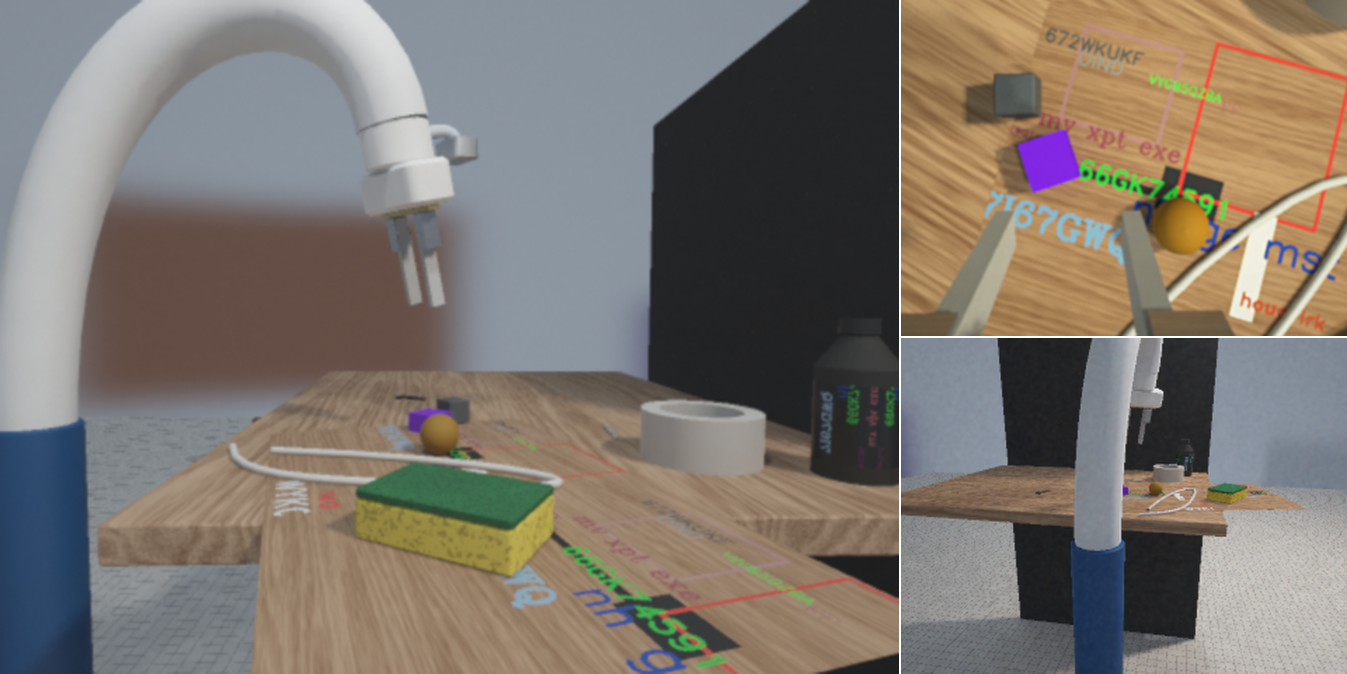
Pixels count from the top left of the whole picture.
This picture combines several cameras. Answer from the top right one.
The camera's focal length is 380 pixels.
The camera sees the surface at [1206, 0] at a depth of 30.0 centimetres.
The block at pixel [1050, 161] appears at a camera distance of 28.0 centimetres.
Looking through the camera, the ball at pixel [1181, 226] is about 26.9 centimetres away.
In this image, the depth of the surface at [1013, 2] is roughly 29.3 centimetres.
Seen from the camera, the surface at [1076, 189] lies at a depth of 30.4 centimetres.
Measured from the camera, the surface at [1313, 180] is 31.1 centimetres away.
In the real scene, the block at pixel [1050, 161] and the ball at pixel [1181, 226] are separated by 10.2 centimetres, point to point.
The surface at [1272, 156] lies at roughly 30.9 centimetres from the camera.
